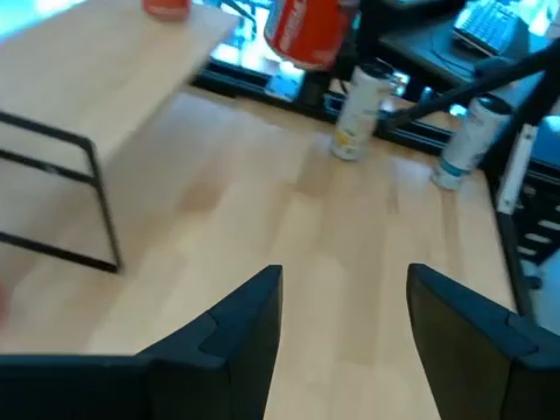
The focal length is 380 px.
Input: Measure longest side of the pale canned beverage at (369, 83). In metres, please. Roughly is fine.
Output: 0.16 metres or so.
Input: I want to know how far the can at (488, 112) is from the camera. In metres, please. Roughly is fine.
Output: Roughly 0.54 metres from the viewpoint.
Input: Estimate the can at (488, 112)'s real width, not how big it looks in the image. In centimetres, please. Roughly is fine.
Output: Something like 5 centimetres.
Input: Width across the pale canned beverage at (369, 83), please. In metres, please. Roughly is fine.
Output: The pale canned beverage at (369, 83): about 0.05 metres.
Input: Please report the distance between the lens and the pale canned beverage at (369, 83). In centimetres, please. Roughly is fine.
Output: Maybe 53 centimetres.
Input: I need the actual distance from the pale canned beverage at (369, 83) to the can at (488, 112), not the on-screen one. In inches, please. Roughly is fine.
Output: Around 7 inches, point to point.
